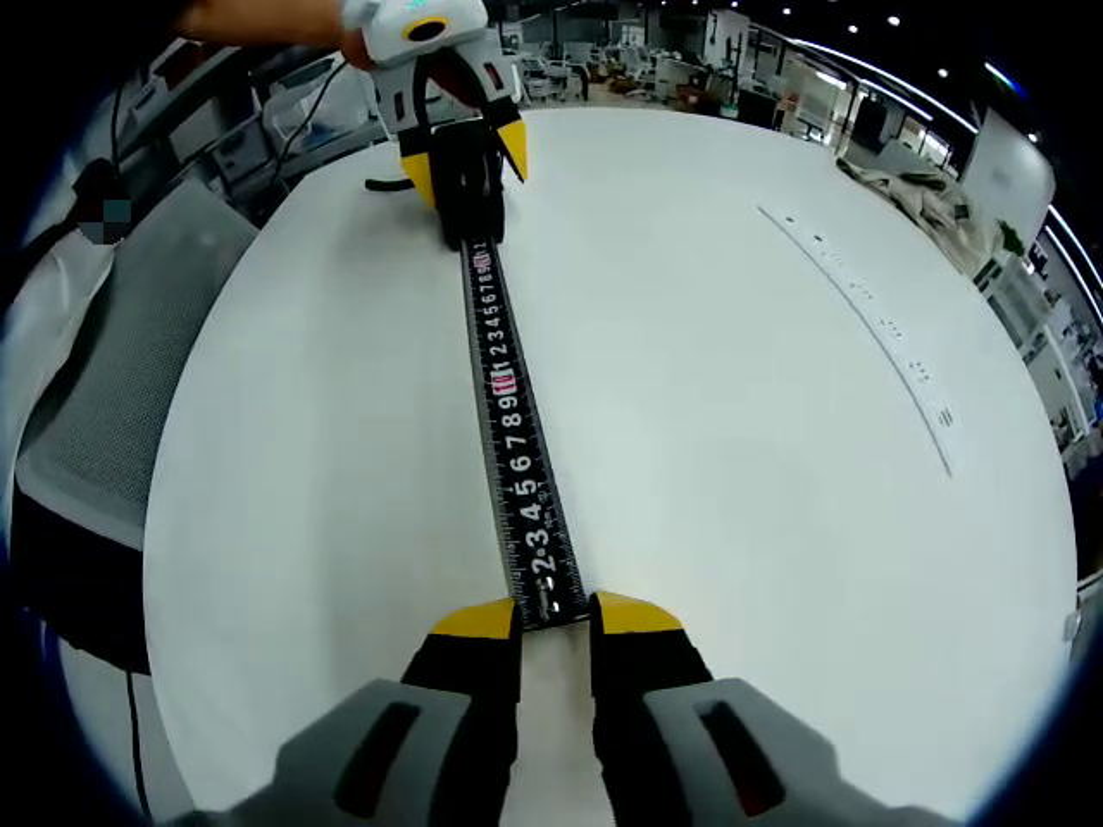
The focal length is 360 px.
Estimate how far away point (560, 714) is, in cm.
10.4
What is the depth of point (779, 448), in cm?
15.4
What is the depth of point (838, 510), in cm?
13.7
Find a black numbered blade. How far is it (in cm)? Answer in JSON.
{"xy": [535, 538], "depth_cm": 12.5}
